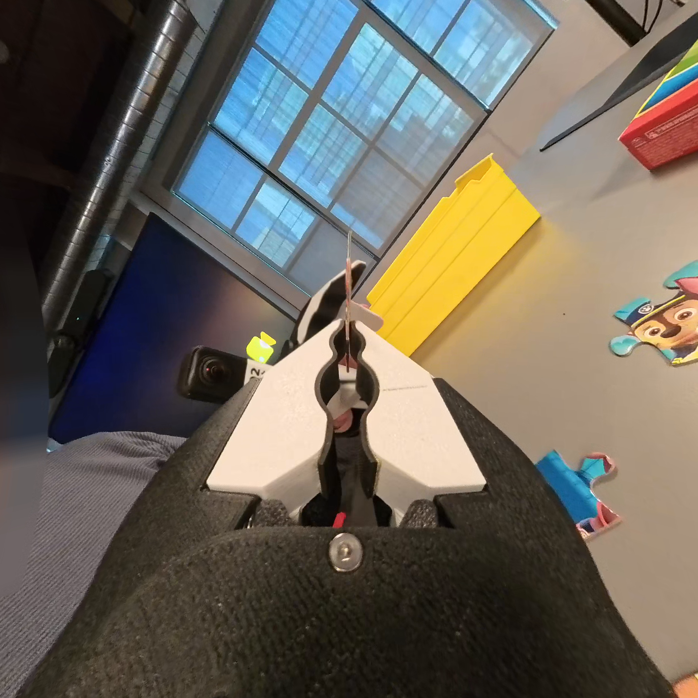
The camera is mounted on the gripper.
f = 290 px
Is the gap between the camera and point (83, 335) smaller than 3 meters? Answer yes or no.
yes
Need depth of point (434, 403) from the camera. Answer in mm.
Looks like 86 millimeters.
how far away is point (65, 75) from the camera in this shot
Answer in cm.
About 205.8 centimeters from the camera.
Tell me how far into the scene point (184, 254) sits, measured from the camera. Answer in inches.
The depth is 60.4 inches.
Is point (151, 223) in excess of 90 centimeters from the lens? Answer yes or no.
yes
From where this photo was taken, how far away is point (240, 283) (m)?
Point (240, 283) sits about 1.559 meters away.
